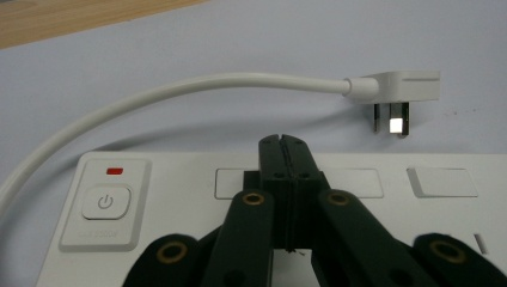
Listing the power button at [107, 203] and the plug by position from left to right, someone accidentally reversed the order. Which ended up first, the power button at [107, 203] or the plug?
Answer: The plug.
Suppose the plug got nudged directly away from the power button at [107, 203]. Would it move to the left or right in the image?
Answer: Right.
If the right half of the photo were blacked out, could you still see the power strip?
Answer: Yes.
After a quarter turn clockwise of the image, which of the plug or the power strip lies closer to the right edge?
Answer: The plug.
